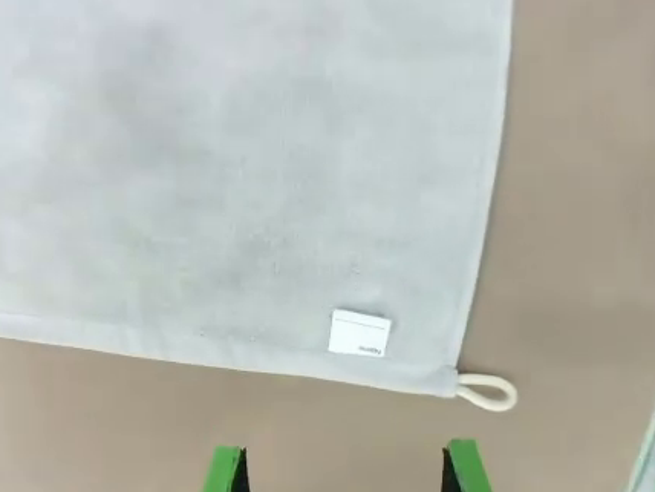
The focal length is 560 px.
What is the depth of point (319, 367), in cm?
30.9
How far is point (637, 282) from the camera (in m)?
0.292
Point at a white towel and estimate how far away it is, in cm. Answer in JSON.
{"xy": [196, 150], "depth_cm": 27.7}
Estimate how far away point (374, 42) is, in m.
0.261
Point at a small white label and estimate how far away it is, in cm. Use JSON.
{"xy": [355, 333], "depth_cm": 30.3}
